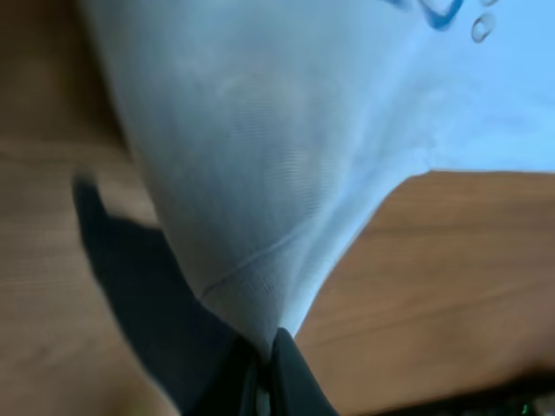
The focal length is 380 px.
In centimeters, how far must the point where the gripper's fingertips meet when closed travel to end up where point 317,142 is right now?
14.1

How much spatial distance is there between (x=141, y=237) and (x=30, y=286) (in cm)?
7.7

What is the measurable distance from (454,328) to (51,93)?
1.421 feet

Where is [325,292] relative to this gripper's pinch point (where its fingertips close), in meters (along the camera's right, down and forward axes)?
(0.045, 0.038, 0.225)

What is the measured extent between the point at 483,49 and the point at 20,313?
33.7 centimetres

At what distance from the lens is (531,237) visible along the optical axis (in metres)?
0.363

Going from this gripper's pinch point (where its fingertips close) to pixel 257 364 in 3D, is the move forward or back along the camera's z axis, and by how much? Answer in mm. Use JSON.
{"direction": "back", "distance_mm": 21}

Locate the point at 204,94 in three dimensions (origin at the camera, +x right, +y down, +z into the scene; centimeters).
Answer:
(-3.5, -5.5, 17.9)

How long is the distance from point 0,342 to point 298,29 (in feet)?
0.911

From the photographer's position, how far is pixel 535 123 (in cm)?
27.5

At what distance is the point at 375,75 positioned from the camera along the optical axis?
0.213 metres

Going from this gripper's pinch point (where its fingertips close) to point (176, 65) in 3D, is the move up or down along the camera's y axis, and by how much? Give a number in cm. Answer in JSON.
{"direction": "up", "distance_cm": 10.0}

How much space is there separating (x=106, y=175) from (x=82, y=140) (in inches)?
0.91

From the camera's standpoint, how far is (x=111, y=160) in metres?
0.203

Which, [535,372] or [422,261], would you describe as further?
[535,372]

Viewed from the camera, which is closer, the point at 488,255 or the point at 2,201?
the point at 2,201

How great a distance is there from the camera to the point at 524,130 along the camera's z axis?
27.6 centimetres

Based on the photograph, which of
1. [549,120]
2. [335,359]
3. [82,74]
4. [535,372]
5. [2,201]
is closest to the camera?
[82,74]

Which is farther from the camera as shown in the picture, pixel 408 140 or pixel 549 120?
pixel 549 120

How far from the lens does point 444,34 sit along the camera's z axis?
21.4 centimetres

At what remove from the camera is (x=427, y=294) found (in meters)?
0.365

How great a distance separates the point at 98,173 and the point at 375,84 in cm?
16.4

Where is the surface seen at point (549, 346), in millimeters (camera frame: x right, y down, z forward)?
(372, 189, 521)

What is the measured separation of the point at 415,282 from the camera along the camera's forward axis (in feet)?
1.148

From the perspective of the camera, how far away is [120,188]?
0.214 meters

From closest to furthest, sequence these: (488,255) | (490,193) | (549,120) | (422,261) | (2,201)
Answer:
(2,201), (549,120), (490,193), (422,261), (488,255)

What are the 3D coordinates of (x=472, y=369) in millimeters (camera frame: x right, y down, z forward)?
(251, 209, 490)
